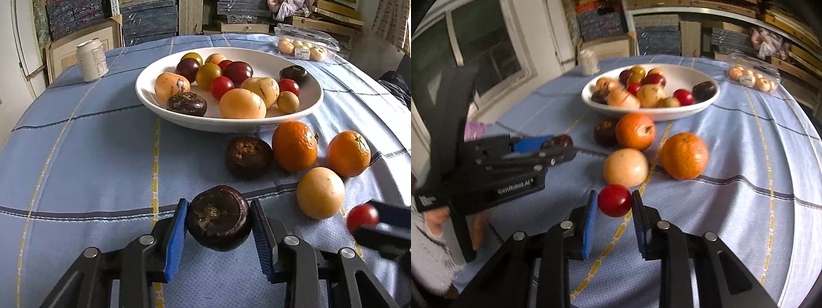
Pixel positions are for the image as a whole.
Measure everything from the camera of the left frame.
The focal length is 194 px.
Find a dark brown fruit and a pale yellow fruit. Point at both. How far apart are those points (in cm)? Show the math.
Dark brown fruit: pixel (219, 219), depth ≈ 10.4 cm
Pale yellow fruit: pixel (320, 193), depth ≈ 12.6 cm
Difference across the image ≈ 7.4 cm
Depth difference = 12.6 - 10.4 = 2.2 cm
Total distance = √(difference across the image² + depth difference²) = √(7.4² + 2.2²) = 7.7 cm
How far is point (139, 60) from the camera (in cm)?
39.1
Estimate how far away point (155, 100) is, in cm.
22.1
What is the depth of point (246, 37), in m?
0.512
